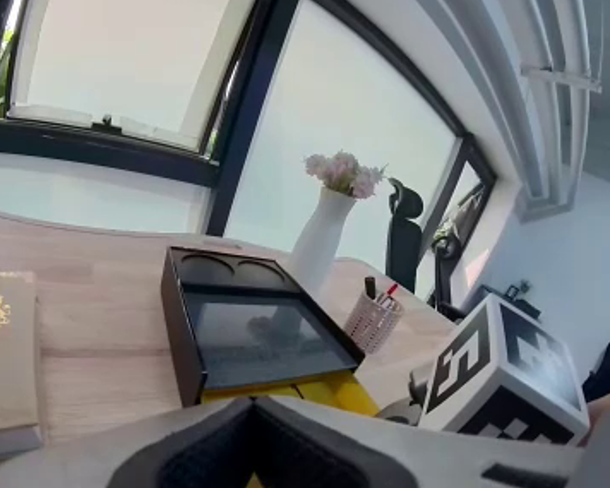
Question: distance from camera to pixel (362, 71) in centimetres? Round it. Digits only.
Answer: 120

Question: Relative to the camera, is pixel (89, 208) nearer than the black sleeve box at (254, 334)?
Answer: no

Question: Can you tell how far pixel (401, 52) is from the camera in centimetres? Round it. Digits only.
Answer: 123

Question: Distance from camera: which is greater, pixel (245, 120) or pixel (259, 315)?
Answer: pixel (245, 120)

